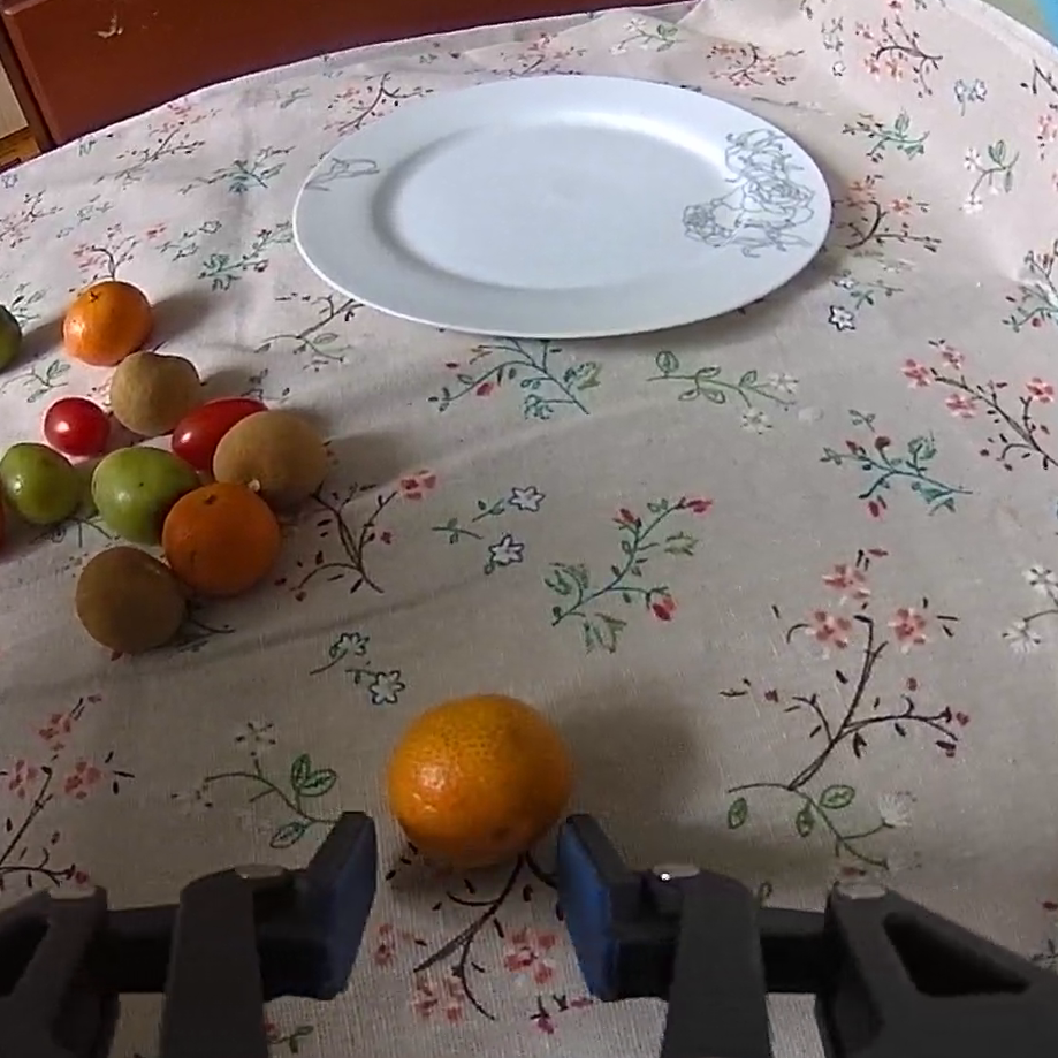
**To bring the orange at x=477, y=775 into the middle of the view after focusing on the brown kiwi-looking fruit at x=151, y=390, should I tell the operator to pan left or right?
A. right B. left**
A

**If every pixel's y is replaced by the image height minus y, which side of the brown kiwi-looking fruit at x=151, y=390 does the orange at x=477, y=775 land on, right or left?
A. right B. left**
A

